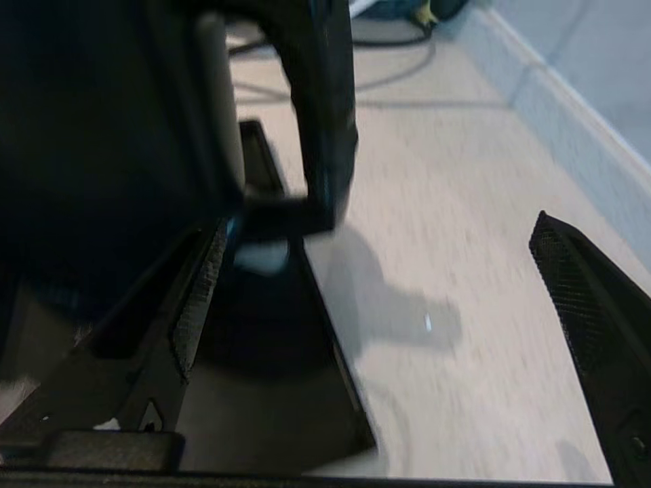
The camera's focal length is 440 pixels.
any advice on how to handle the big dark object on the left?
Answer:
move in slowly and avoid bumping it
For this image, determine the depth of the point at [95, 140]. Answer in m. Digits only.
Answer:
0.156
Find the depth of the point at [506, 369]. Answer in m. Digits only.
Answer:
0.254
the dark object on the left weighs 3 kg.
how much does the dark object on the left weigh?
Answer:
it weighs 3 kg.
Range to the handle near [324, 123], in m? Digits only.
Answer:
0.147
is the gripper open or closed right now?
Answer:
it's open, with a wide gap between the two fingers.
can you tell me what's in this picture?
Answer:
a blurry close-up of a large dark object with a handle-like part and a flat black base on a pale speckled surface, with black gripper fingers at the sides and a cable in the background.
